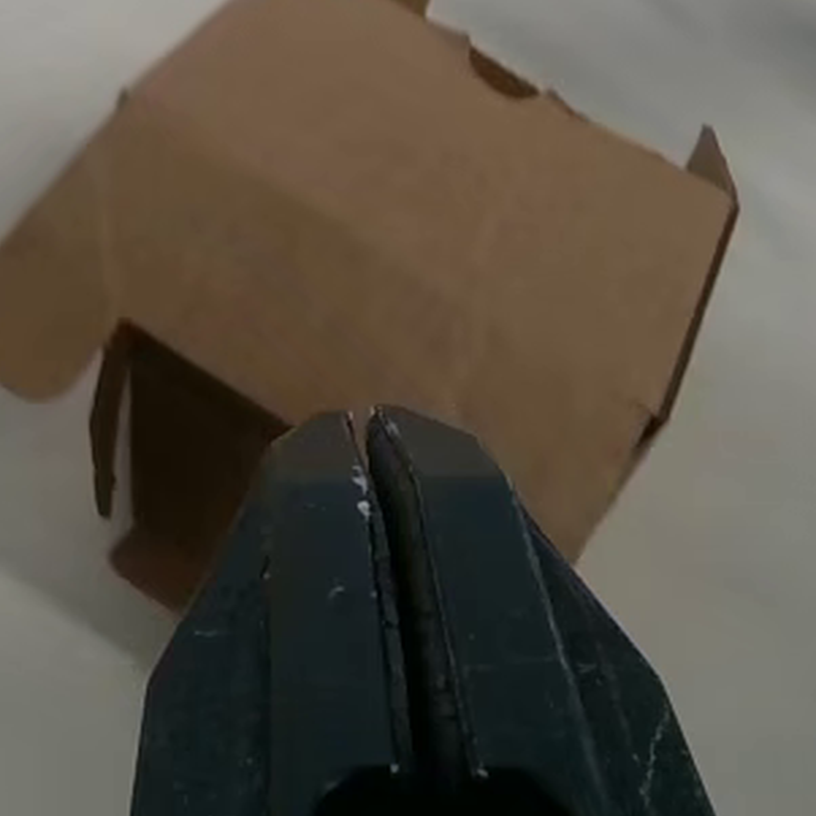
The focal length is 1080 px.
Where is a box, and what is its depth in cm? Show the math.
Pixel: (329, 210)
Opposite edges: (90, 139), (620, 488)
Size in pixels = √((620 - 90)² + (488 - 139)²) = 635 px
Physical size ≈ 9.5 cm
Depth = focal length · physical size / size in pixels = 1080 · 9.5 / 635 = 16.2 cm
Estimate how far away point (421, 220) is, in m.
0.168
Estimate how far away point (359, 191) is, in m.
0.168
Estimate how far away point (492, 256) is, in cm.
16.9
